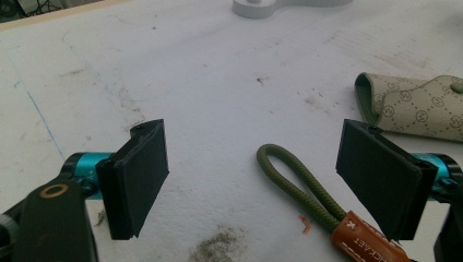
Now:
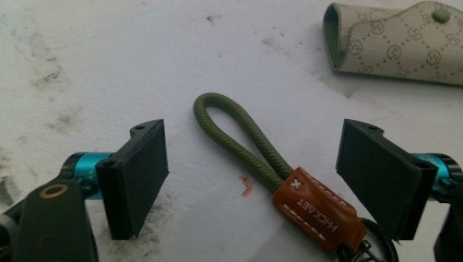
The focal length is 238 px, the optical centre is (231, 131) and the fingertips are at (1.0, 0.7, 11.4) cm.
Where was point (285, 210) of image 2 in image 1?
[343, 247]
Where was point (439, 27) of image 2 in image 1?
[458, 97]
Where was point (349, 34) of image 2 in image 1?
[383, 100]
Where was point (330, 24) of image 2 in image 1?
[361, 88]
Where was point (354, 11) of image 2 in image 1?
[383, 81]
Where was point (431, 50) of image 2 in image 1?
[454, 116]
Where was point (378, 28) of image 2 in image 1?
[406, 97]
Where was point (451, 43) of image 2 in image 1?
out of view
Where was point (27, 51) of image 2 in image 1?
[117, 103]
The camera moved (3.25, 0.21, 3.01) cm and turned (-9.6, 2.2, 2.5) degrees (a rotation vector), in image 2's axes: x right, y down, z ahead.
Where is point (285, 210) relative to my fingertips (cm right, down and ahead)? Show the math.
In image 1: (343, 247)
Lens distortion: small
Corrected for the turn = (343, 247) rotated by (9.6, -2.2, -2.5) degrees = (329, 195)
Shift in x = 329 - 285 = 44 px
Pixels from centre = 329 - 231 = 98 px
Depth = (focal length × move right - pixels from centre × move ahead) / shift = (238 × 3.25 - 98 × 3.01) / 44 = (773.5 - 294.98) / 44 = 478.52 / 44 = 10.9 cm
Right of the camera = (x - centre x) × depth / focal length = (285 - 231) × 10.9 / 238 = 2.5 cm
Down from the camera = (y - centre y) × depth / focal length = (210 - 131) × 10.9 / 238 = 3.6 cm
From the fingertips = (right, down, depth) - fingertips = (2.5, 3.6, 10.9) - (1.0, 0.7, 11.4) = (1.5, 2.9, -0.5) cm
Between the fingers? no
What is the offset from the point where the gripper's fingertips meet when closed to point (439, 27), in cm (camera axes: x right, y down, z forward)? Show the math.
In image 1: (458, 97)
Lens distortion: small
Corrected for the turn = (458, 97) rotated by (9.6, -2.2, -2.5) degrees = (448, 47)
Shift in y = 47 - 27 = 20 px
Pixels from centre = 47 - 131 = -84 px
Depth = (focal length × move down - pixels from centre × move ahead) / shift = (238 × 0.21 - (-84) × 3.01) / 20 = (49.98 - (-252.84)) / 20 = 302.82 / 20 = 15.1 cm
Right of the camera = (x - centre x) × depth / focal length = (439 - 231) × 15.1 / 238 = 13.2 cm
Down from the camera = (y - centre y) × depth / focal length = (27 - 131) × 15.1 / 238 = -6.6 cm
From the fingertips = (right, down, depth) - fingertips = (13.2, -6.6, 15.1) - (1.0, 0.7, 11.4) = (12.2, -7.3, 3.7) cm
Between the fingers? no
